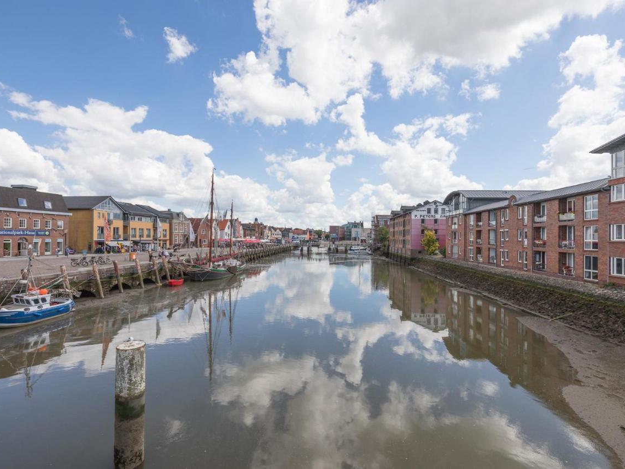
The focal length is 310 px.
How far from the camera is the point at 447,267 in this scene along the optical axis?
150ft

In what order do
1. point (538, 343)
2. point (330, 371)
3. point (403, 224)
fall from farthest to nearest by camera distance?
point (403, 224) > point (538, 343) > point (330, 371)

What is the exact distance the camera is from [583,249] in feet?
79.1

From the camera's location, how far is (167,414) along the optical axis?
32.9 ft

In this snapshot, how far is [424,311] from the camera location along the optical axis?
82.7 ft

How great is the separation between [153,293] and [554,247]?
1516 inches

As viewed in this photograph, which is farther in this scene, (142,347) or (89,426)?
(89,426)

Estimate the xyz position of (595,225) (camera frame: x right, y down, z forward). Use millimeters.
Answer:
(22201, -720, 23199)

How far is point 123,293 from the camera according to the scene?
3018cm

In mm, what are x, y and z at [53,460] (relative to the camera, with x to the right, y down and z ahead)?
(-6446, 5644, 8078)

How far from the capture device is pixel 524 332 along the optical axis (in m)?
18.2

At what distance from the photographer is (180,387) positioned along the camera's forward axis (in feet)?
39.2

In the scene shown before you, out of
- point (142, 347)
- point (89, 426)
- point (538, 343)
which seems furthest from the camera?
point (538, 343)

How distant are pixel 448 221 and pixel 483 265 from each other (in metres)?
16.9

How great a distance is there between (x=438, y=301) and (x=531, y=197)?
55.2 feet

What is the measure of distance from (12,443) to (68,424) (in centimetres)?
117

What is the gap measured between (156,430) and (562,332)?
831 inches

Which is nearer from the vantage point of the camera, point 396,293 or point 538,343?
point 538,343

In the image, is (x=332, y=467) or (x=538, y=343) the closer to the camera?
(x=332, y=467)

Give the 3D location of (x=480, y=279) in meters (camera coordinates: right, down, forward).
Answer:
(19.19, 5.08, 34.27)

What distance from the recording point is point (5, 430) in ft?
30.7

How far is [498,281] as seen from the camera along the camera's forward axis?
30.7 m

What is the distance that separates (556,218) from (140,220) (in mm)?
69639
